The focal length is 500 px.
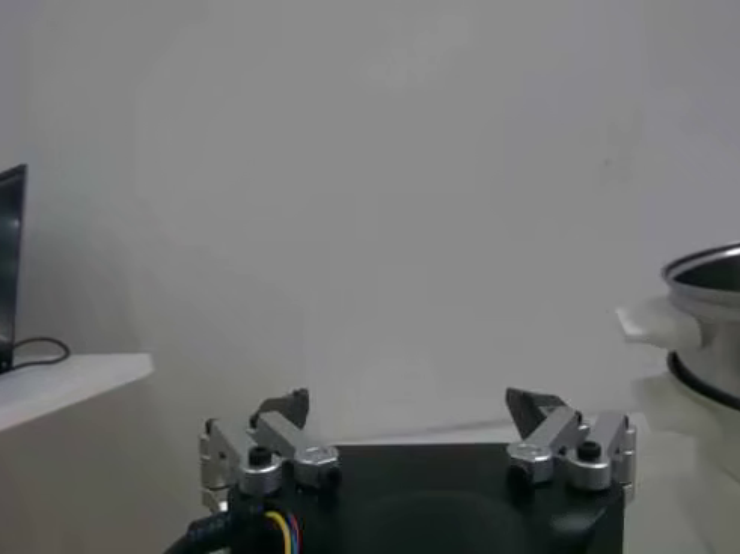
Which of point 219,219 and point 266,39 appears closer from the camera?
point 266,39

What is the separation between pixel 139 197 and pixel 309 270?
0.983 feet

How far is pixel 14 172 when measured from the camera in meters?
0.681

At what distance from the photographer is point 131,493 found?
846 mm

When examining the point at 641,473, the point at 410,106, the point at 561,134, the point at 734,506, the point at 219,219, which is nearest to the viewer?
the point at 734,506

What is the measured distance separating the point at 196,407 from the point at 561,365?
0.558 m

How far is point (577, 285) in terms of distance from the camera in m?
0.630

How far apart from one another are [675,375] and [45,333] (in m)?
0.923

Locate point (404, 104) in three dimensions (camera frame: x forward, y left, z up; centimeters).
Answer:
(65.7, -4.6, 22.9)

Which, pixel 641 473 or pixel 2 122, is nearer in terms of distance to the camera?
pixel 641 473

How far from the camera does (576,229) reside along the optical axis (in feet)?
2.043

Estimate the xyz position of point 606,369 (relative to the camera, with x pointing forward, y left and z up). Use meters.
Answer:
(0.634, -0.309, -0.121)

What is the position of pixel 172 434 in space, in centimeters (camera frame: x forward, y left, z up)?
(81.1, 32.2, -25.7)

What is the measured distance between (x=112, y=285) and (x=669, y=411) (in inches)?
31.01

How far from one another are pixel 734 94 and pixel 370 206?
0.457 metres

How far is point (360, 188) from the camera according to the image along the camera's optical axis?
0.687 m

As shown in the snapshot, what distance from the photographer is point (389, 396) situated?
2.336ft

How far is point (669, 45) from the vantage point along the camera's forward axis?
1.873ft

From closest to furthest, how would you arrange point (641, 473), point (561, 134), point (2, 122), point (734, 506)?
point (734, 506) < point (641, 473) < point (561, 134) < point (2, 122)

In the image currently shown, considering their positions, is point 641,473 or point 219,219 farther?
point 219,219

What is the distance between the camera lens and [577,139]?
1.999 feet

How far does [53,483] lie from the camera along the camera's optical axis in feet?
2.911

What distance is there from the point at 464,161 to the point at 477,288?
16.8 centimetres
